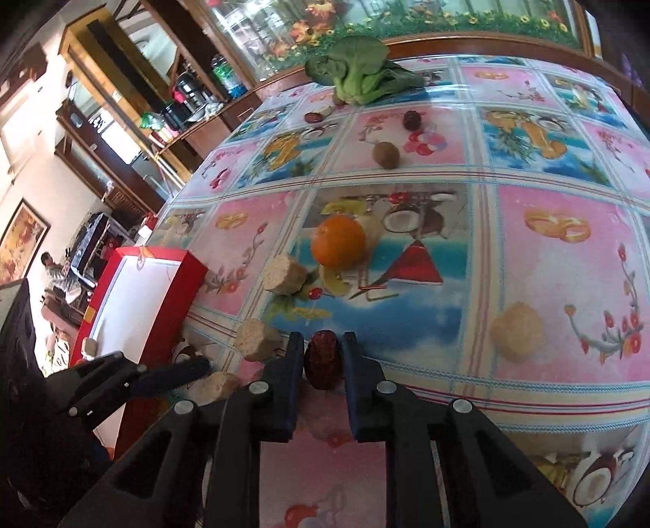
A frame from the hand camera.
Can you tell whether the orange seen at column 339, row 239 is broader than 0.05 metres?
Answer:
No.
What's the length of the vector from the leafy green vegetable seen at column 355, row 65 to the orange seen at column 339, row 239?
Answer:
Approximately 0.261 metres.
